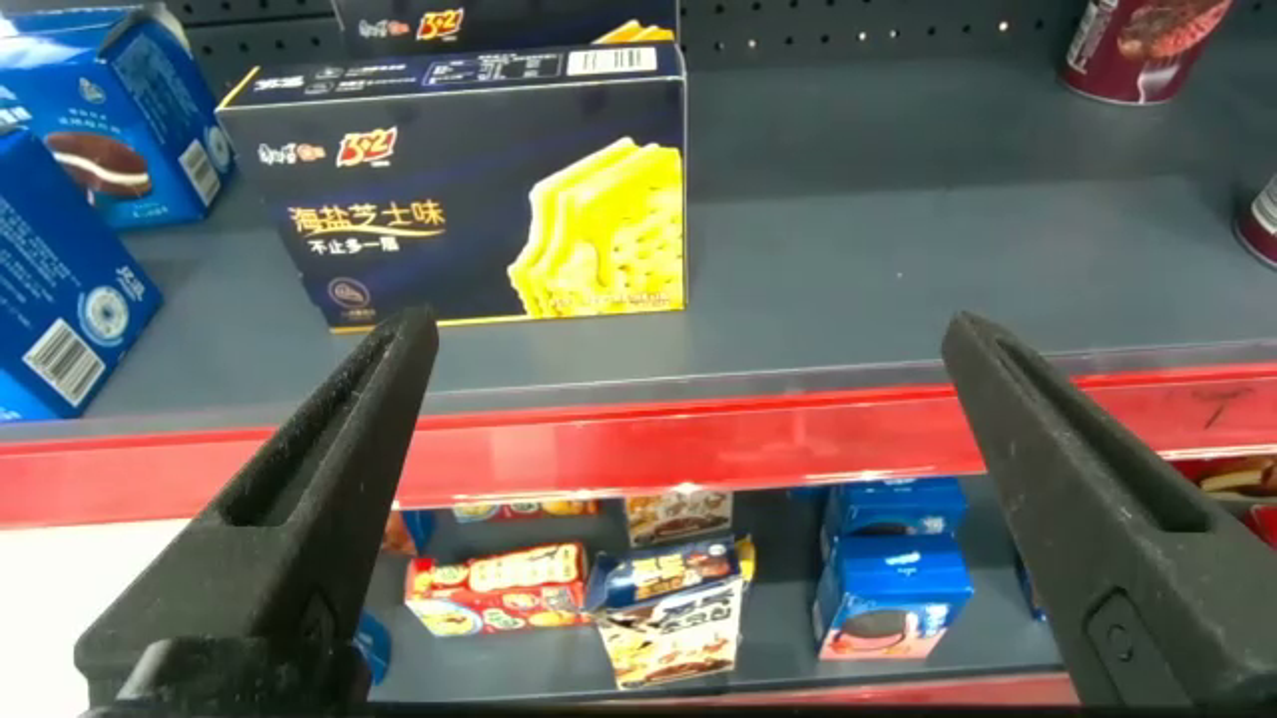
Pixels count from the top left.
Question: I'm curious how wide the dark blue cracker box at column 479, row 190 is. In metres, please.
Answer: I'd put it at 0.106 metres.

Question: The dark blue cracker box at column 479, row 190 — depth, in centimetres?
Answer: Looks like 24.5 centimetres.

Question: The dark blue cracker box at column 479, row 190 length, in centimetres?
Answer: Probably 15.7 centimetres.

